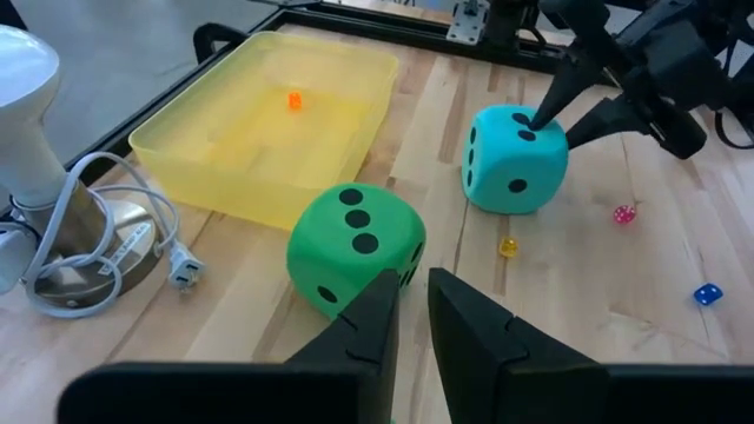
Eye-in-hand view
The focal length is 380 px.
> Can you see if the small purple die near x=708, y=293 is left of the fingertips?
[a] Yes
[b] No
[b] No
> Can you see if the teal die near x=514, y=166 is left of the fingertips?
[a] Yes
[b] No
[b] No
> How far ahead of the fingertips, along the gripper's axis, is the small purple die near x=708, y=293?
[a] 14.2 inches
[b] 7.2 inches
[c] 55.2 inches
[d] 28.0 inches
[b] 7.2 inches
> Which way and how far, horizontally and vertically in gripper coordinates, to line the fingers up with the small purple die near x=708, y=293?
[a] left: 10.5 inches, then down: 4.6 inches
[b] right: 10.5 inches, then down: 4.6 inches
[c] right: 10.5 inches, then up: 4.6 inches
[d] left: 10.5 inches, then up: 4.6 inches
[b] right: 10.5 inches, then down: 4.6 inches
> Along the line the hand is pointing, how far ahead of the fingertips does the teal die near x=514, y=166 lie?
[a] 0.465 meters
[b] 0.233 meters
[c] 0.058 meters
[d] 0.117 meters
[b] 0.233 meters
